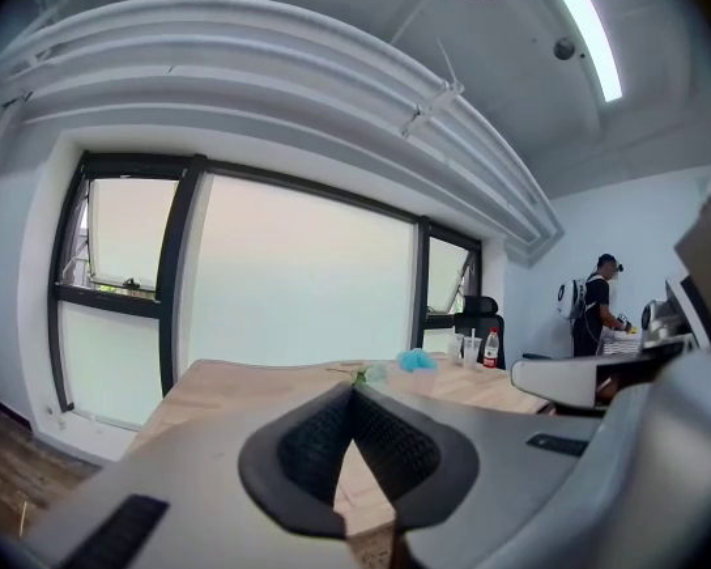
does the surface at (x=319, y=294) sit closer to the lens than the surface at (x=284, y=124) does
No
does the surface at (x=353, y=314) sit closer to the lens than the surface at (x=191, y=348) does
No
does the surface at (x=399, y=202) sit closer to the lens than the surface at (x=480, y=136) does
No
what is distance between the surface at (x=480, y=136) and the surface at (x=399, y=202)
The distance is about 0.68 m.
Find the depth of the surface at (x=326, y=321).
Maybe 1.25 m.
